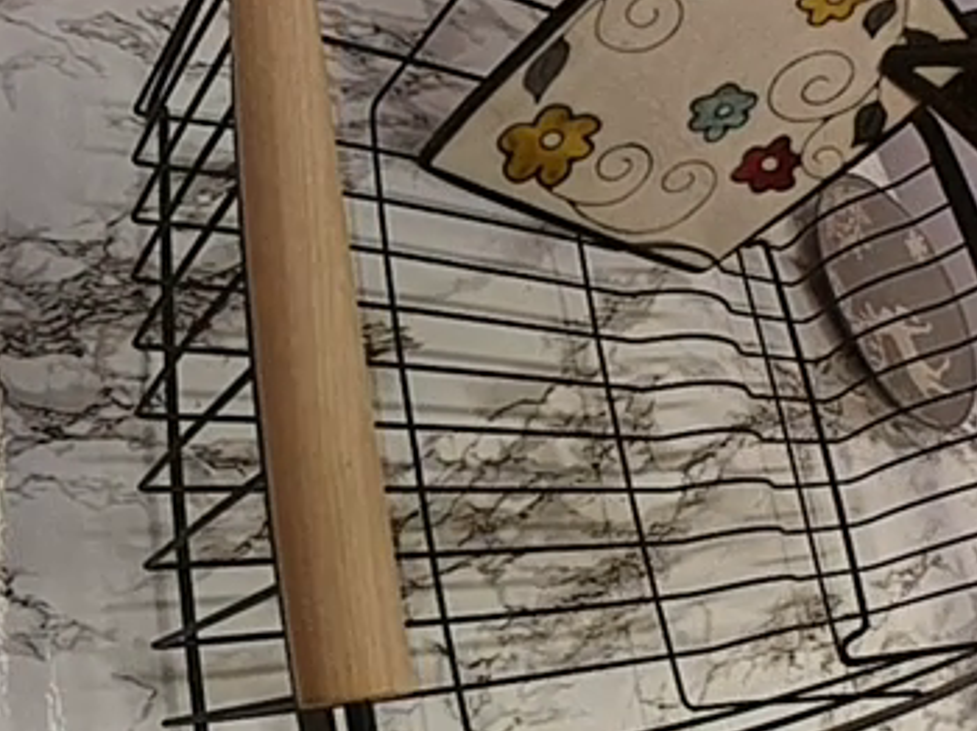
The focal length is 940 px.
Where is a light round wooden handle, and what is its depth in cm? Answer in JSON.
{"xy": [322, 453], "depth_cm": 15.1}
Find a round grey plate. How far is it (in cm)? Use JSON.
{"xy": [891, 291], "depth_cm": 68.7}
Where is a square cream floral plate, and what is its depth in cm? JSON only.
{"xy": [699, 85], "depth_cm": 40.7}
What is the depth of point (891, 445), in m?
0.612
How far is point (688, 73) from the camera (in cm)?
39.9
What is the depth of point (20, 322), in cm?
32.5
